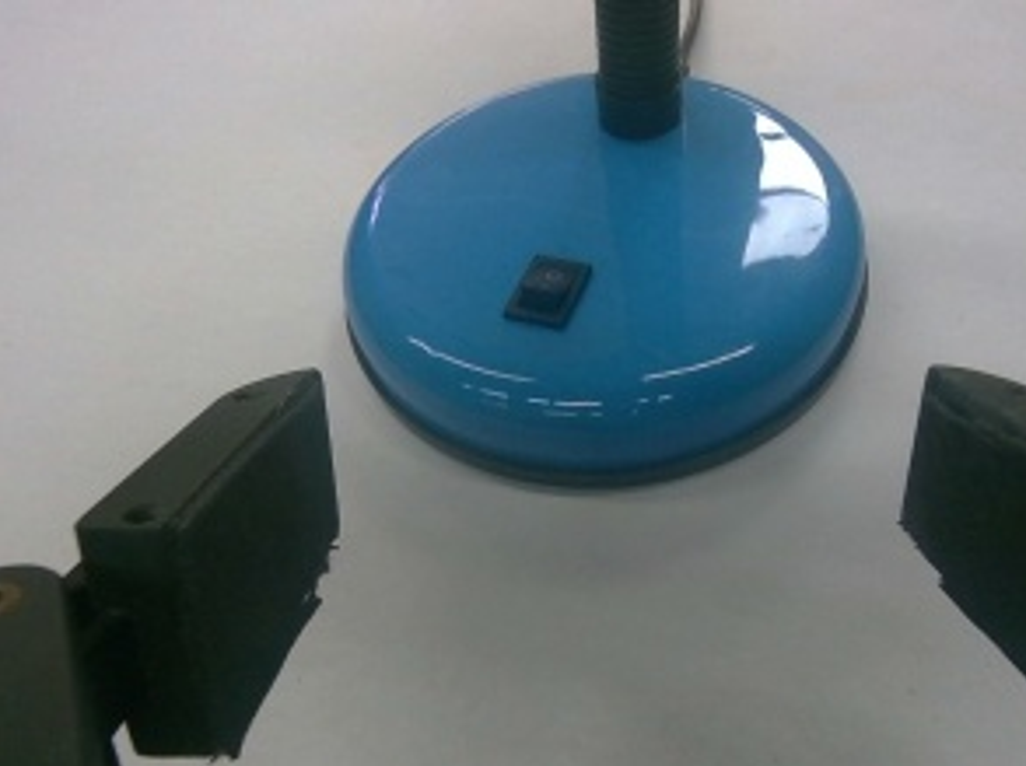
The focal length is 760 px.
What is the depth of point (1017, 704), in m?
0.14
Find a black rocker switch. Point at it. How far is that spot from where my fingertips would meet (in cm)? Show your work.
Where the fingertips would meet: pixel (625, 477), depth ≈ 11.2 cm
Black rocker switch: pixel (551, 288), depth ≈ 17.6 cm
Ahead = object depth − fingertip depth = 17.6 − 11.2 = 6.4 cm
Right of the fingertips ≈ -1.2 cm
Down from the fingertips ≈ -3.9 cm
Total distance = √(ahead² + right² + down²) = √(6.4² + (-1.2)² + (-3.9)²) = 7.6 cm
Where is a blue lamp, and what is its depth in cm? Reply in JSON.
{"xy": [607, 295], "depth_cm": 17.9}
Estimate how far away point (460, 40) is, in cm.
29.3
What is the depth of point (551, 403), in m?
0.17
